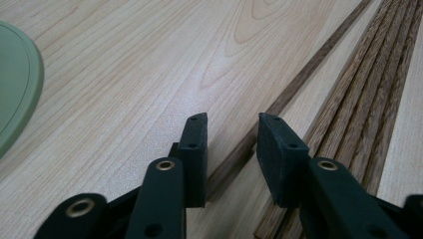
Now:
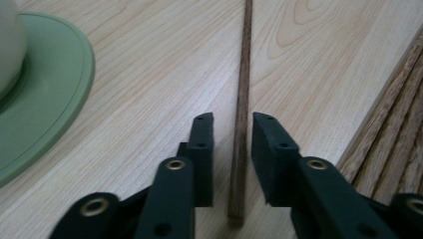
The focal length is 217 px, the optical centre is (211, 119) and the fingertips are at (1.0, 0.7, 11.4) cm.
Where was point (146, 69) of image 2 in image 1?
[99, 73]
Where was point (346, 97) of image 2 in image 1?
[301, 91]
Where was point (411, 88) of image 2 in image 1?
[360, 80]
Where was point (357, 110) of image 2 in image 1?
[311, 104]
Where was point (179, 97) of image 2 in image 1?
[134, 101]
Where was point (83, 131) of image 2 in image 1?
[30, 145]
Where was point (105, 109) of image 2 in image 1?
[55, 119]
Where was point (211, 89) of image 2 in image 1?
[168, 91]
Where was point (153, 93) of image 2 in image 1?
[107, 99]
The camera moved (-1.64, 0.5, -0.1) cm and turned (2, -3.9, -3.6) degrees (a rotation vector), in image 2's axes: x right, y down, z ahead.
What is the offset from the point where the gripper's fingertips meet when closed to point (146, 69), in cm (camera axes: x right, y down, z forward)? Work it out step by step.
Match in image 1: (99, 73)
Lens distortion: small
Corrected for the turn = (99, 73) rotated by (-2, 3.9, 3.6) degrees = (121, 76)
Disparity in x = 121 - 146 = -25 px
Pixels from centre = 121 - 211 = -90 px
Depth = (focal length × move right - pixels from centre × move ahead) / disparity = (217 × (-1.64) - (-90) × (-0.1)) / (-25) = (-355.88 - 9) / (-25) = -364.88 / (-25) = 14.6 cm
Right of the camera = (x - centre x) × depth / focal length = (146 - 211) × 14.6 / 217 = -4.4 cm
Down from the camera = (y - centre y) × depth / focal length = (69 - 119) × 14.6 / 217 = -3.4 cm
Offset = (right, down, depth) - fingertips = (-4.4, -3.4, 14.6) - (1.0, 0.7, 11.4) = (-5.4, -4.1, 3.2) cm
Would the fingertips close on that exact spot? no
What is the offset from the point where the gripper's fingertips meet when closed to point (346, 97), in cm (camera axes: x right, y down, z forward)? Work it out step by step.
Match in image 1: (301, 91)
Lens distortion: small
Corrected for the turn = (301, 91) rotated by (-2, 3.9, 3.6) degrees = (320, 104)
Disparity in x = 320 - 346 = -26 px
Pixels from centre = 320 - 211 = 109 px
Depth = (focal length × move right - pixels from centre × move ahead) / disparity = (217 × (-1.64) - 109 × (-0.1)) / (-26) = (-355.88 - (-10.9)) / (-26) = -344.98 / (-26) = 13.3 cm
Right of the camera = (x - centre x) × depth / focal length = (346 - 211) × 13.3 / 217 = 8.3 cm
Down from the camera = (y - centre y) × depth / focal length = (97 - 119) × 13.3 / 217 = -1.3 cm
Offset = (right, down, depth) - fingertips = (8.3, -1.3, 13.3) - (1.0, 0.7, 11.4) = (7.3, -2.0, 1.9) cm
Would the fingertips close on that exact spot? no
